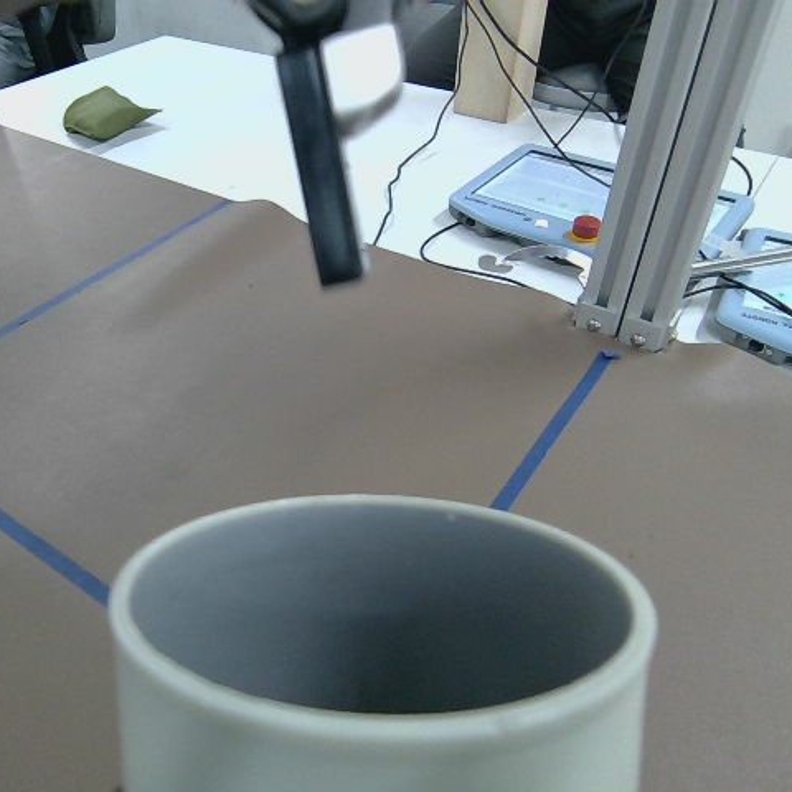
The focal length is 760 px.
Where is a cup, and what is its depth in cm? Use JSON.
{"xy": [332, 642], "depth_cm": 15.8}
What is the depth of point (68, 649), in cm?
38.3
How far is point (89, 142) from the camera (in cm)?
117.8
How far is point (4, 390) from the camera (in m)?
0.544
